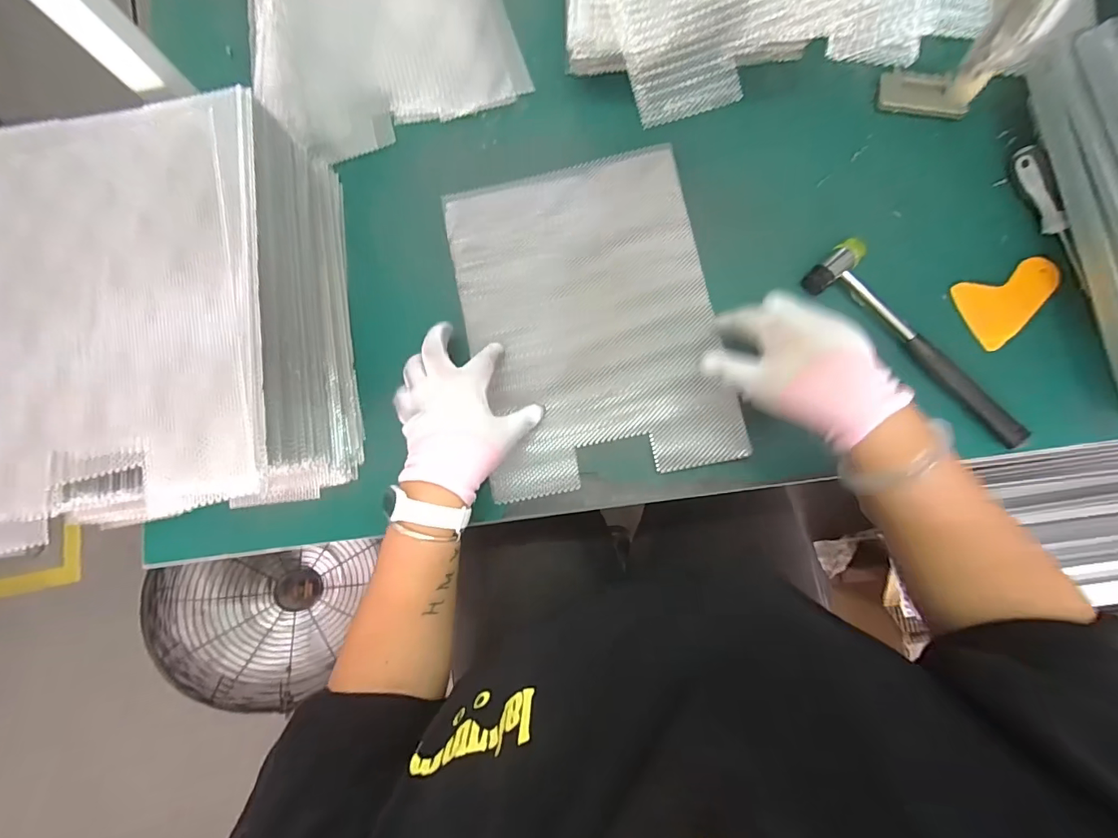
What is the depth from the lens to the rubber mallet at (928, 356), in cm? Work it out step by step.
Opposite edges: (814, 265), (1029, 432)
Physical size parallel to the image plane ≈ 26.0 cm
Size in the image = √((1029 − 814)² + (432 − 265)²) = 272 px
Focal length ≈ 470 px
Depth = focal length × physical size / size in the image = 470 × 26.0 / 272 = 44.9 cm
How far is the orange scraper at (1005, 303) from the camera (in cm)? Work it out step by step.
Opposite edges: (965, 324), (1059, 268)
Physical size parallel to the image plane ≈ 10.7 cm
Size in the image = √((1059 − 965)² + (324 − 268)²) = 109 px
Depth = focal length × physical size / size in the image = 470 × 10.7 / 109 = 46.1 cm
